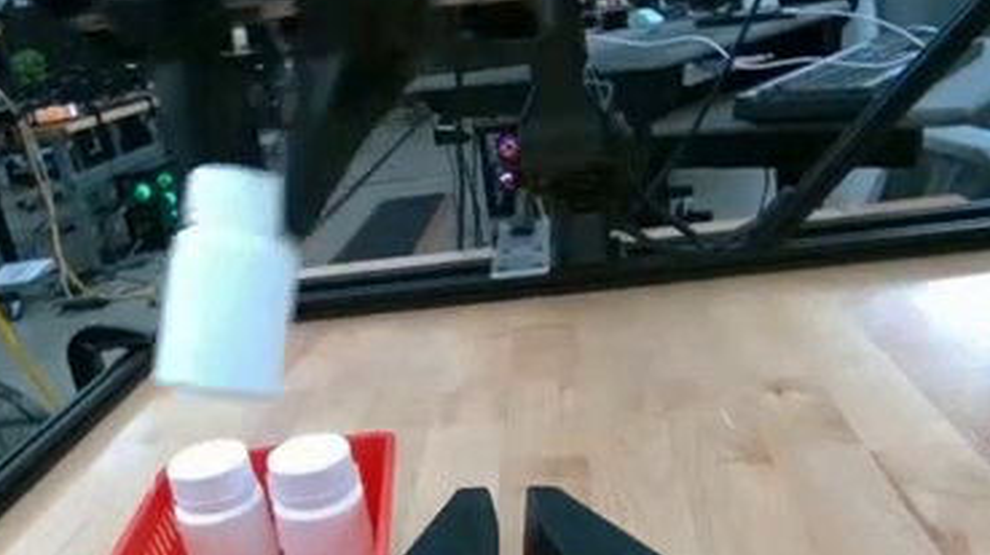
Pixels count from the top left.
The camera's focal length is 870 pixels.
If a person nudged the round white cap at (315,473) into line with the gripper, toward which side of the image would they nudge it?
right
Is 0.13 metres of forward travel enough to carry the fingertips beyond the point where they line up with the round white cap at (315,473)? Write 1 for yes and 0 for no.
0
